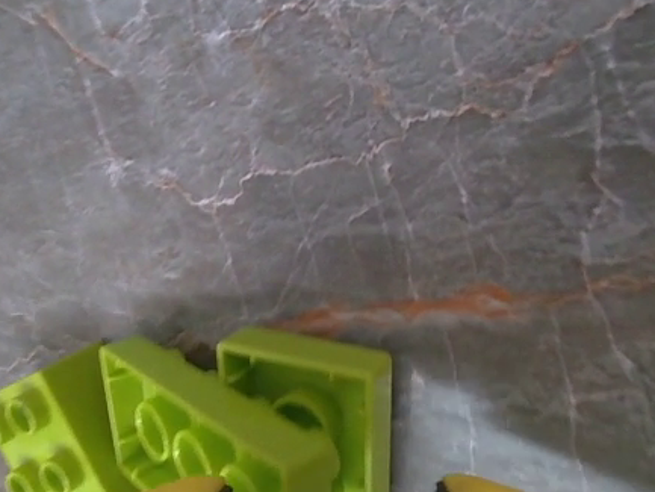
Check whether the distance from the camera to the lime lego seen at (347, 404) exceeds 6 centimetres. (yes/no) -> Yes
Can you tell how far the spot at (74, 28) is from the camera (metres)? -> 0.126 metres
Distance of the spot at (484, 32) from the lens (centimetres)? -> 9.0 centimetres
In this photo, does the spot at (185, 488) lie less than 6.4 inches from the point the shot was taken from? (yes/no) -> Yes
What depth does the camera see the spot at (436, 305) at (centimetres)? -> 10.4 centimetres
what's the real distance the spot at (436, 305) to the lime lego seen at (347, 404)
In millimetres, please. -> 23 millimetres
